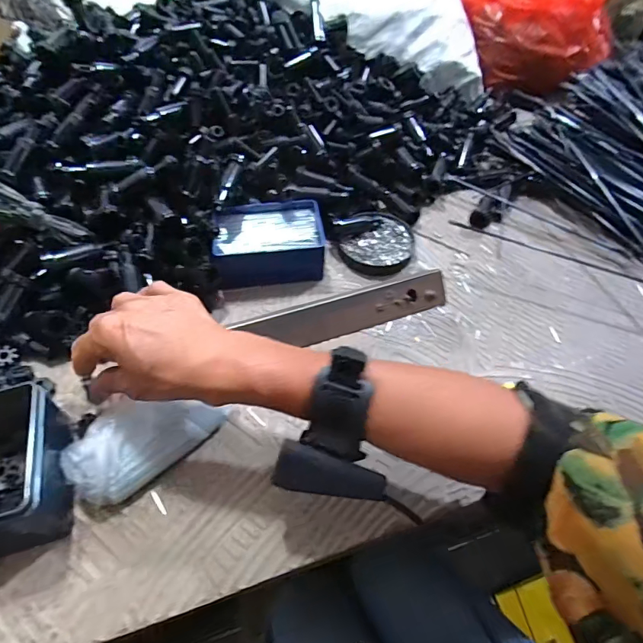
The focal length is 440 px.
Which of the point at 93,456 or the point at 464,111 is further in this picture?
the point at 464,111

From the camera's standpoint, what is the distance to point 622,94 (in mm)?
548

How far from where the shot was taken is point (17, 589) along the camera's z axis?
29.2 cm

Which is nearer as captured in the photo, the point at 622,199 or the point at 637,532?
the point at 637,532

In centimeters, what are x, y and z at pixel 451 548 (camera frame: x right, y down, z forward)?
(13.7, 23.9, 46.3)

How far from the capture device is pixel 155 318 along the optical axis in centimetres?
29.2

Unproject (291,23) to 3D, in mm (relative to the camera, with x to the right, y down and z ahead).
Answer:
(-37, -366, 541)

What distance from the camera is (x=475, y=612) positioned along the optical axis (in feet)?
1.440

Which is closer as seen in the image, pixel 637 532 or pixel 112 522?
pixel 637 532

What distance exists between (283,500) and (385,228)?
0.313 m

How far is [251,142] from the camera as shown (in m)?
0.479

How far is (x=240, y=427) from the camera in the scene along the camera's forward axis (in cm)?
36.4

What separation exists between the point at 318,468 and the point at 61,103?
442 millimetres

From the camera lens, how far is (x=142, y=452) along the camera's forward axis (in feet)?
1.076

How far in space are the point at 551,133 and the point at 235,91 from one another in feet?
1.334

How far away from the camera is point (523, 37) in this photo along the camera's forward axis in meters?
0.656

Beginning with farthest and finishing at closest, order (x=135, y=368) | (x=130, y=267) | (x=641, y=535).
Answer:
(x=130, y=267) > (x=135, y=368) > (x=641, y=535)

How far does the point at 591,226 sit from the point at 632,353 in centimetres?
18.2

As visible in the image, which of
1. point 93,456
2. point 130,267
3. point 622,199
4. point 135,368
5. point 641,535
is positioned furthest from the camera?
point 622,199

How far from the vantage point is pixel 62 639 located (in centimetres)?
27.5

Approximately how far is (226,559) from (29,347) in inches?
10.15

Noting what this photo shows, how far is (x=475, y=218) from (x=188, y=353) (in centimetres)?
39.2

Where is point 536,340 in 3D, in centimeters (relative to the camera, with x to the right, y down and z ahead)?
(21.1, 1.9, 43.2)
